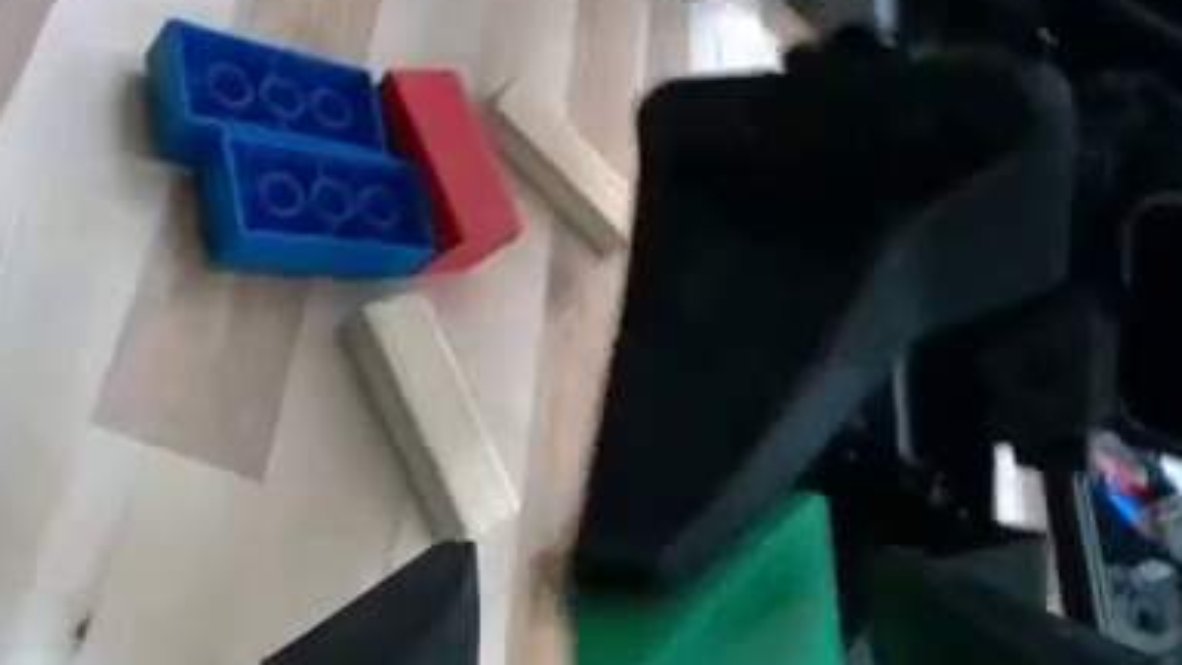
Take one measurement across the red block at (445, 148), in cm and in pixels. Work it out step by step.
Physical size ≈ 6.3 cm
Edges: (424, 72), (476, 259)
Apparent size = √((476 - 424)² + (259 - 72)²) = 194 px
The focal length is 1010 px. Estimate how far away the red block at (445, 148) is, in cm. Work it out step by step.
Depth = focal length · physical size / apparent size = 1010 · 6.3 / 194 = 32.8 cm
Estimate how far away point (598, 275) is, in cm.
39.9
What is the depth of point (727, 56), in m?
0.532
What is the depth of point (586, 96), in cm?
43.2
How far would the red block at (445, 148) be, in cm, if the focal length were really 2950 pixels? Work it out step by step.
Depth = focal length · physical size / apparent size = 2950 · 6.3 / 194 = 95.8 cm
